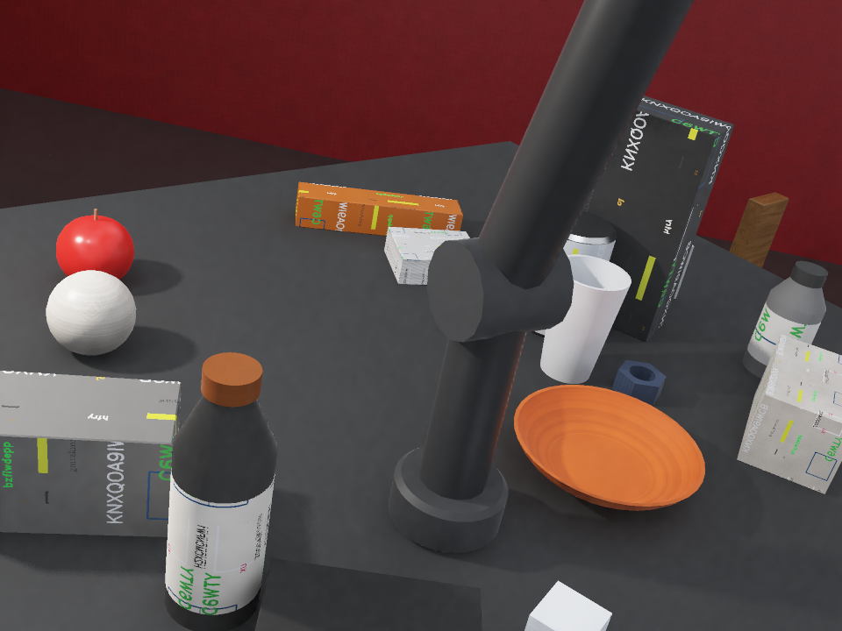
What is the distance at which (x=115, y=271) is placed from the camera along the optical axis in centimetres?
80.8

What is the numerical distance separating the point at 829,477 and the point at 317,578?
439 mm

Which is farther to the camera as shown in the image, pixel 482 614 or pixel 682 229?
pixel 682 229

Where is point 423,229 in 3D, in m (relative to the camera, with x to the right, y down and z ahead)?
(0.002, -0.092, 0.989)

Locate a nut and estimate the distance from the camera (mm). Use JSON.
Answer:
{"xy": [639, 381], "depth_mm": 809}

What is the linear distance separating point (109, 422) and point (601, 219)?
1.672 feet

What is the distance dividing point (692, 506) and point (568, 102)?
0.377 meters

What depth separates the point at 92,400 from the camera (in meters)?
0.568

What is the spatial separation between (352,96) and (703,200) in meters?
2.912

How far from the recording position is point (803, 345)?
32.29 inches

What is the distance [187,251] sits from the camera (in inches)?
36.05

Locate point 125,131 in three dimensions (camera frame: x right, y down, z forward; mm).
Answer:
(-1153, -718, 3625)

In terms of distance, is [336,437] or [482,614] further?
[336,437]

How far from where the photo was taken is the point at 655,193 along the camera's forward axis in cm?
86.0

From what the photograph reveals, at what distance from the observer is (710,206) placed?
12.050ft

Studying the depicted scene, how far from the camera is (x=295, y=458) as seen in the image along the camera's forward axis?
67.0 cm

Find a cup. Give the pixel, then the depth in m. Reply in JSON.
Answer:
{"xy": [584, 319], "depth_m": 0.786}

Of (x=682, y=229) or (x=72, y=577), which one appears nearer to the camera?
(x=72, y=577)

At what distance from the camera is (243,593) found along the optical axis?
520 millimetres
